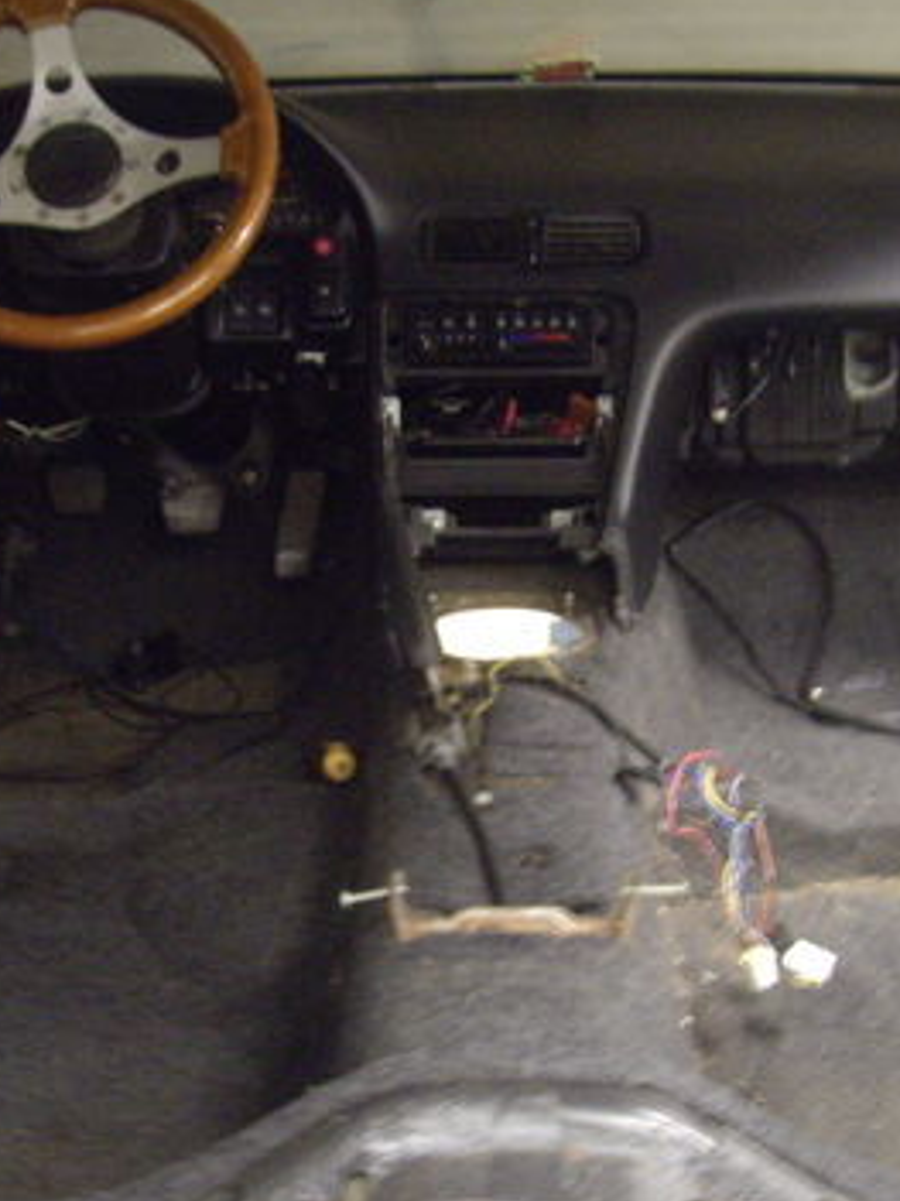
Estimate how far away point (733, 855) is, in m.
1.877
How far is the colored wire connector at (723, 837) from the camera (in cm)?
192.0
